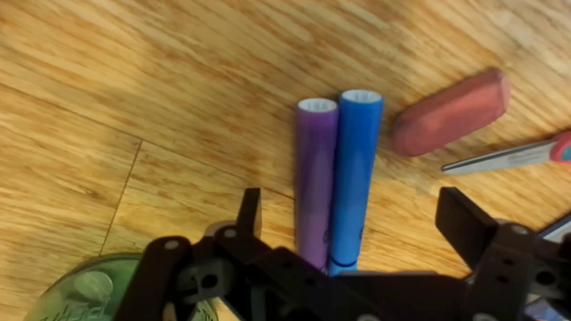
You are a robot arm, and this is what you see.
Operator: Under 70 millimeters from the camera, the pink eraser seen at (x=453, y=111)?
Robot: no
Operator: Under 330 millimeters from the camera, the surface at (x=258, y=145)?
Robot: yes
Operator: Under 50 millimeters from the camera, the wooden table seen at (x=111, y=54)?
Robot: no
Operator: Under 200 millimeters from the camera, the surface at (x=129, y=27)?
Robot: yes
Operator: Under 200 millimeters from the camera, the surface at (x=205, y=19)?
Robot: yes
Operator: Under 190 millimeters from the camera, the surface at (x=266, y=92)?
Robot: yes
